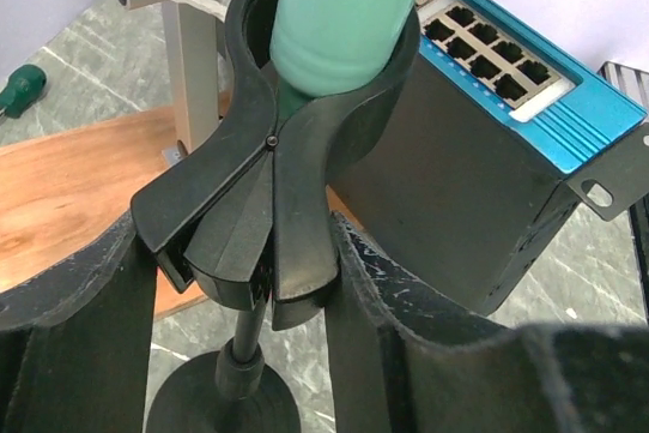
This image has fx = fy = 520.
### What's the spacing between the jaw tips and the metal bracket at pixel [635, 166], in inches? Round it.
Roughly 6 inches.

